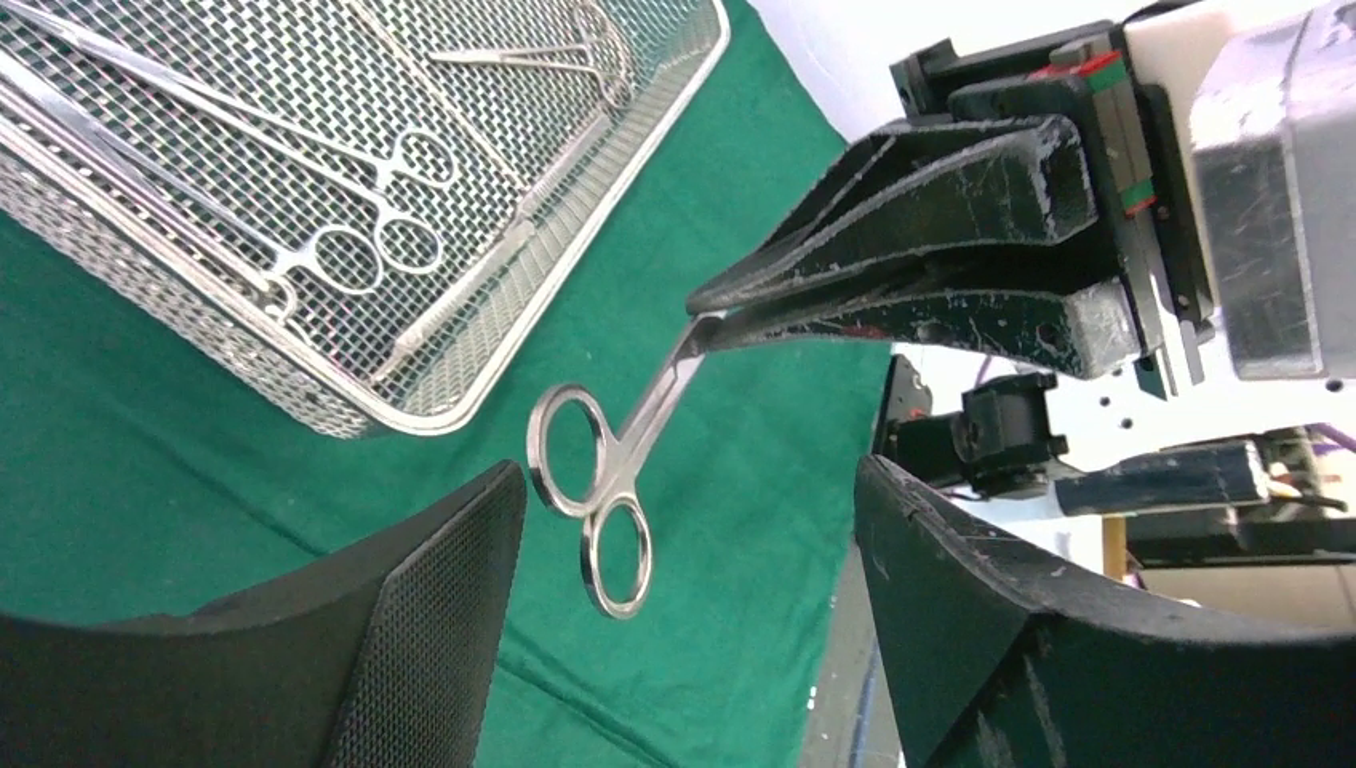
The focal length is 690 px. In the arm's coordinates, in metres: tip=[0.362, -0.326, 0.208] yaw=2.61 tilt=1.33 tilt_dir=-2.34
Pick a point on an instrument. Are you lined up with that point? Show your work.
Instrument: at (600, 47)
Going straight down, the gripper lands at: (640, 486)
Gap right in the picture ≈ 0.083 m, ignoring height (the point only appears left of the landing spot because of the viewpoint)
Gap up in the picture ≈ 0.319 m
Picture right, in the arm's axes = (cos(yaw), sin(yaw)) = (cos(2.61), sin(2.61)) = (-0.862, 0.507)
Picture up, in the arm's axes = (-sin(yaw), cos(yaw)) = (-0.507, -0.862)
Move = gap right · picture right + gap up · picture up = 0.083 · (-0.862, 0.507) + 0.319 · (-0.507, -0.862) = (-0.233, -0.233) m
Goal = tip + move = (0.362, -0.326) + (-0.233, -0.233) = (0.129, -0.559) m
Length of the move = √((-0.233)² + (-0.233)²) = 0.330 m
Lined up (within 0.02 m)? 0.330 ≥ 0.02, so no
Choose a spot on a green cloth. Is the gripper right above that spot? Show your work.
Green cloth: at (176, 495)
Going straight down, the gripper lands at: (640, 486)
Gap right in the picture ≈ -0.069 m
Gap up in the picture ≈ 0.013 m
Picture right, in the arm's axes = (cos(yaw), sin(yaw)) = (cos(2.61), sin(2.61)) = (-0.862, 0.507)
Picture up, in the arm's axes = (-sin(yaw), cos(yaw)) = (-0.507, -0.862)
Move = gap right · picture right + gap up · picture up = -0.069 · (-0.862, 0.507) + 0.013 · (-0.507, -0.862) = (0.053, -0.046) m
Goal = tip + move = (0.362, -0.326) + (0.053, -0.046) = (0.415, -0.372) m
Length of the move = √(0.053² + (-0.046)²) = 0.070 m
Lined up (within 0.02 m)? 0.070 ≥ 0.02, so no
